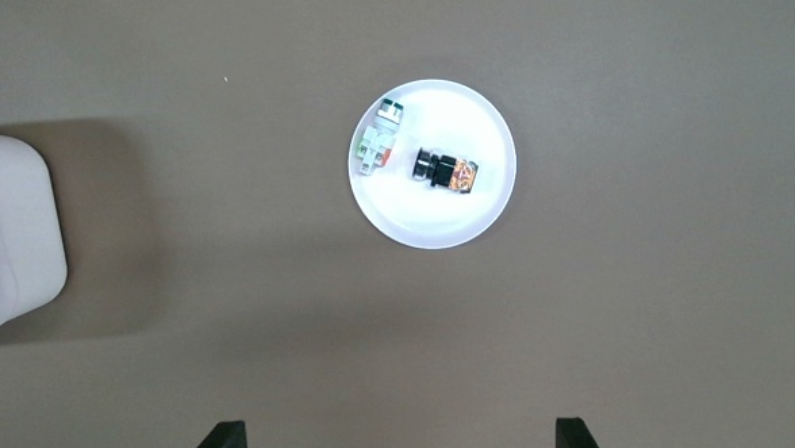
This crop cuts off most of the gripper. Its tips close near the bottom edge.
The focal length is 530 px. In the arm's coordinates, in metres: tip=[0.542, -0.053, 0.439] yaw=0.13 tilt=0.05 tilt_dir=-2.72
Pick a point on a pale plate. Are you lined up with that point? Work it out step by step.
Pale plate: at (440, 218)
Where the gripper would land: (441, 241)
Offset right in the image ≈ -0.002 m
Offset up in the image ≈ 0.024 m
Image right, in the arm's axes = (cos(yaw), sin(yaw)) = (cos(0.13), sin(0.13)) = (0.992, 0.130)
Image up, in the arm's axes = (-sin(yaw), cos(yaw)) = (-0.130, 0.992)
Move = offset right × image right + offset up × image up = -0.002 × (0.992, 0.130) + 0.024 × (-0.130, 0.992) = (-0.005, 0.024) m
Goal = tip + move = (0.542, -0.053) + (-0.005, 0.024) = (0.537, -0.029) m
Length of the move = √((-0.005)² + 0.024²) = 0.025 m
Lined up (within 0.02 m)? 0.025 ≥ 0.02, so no
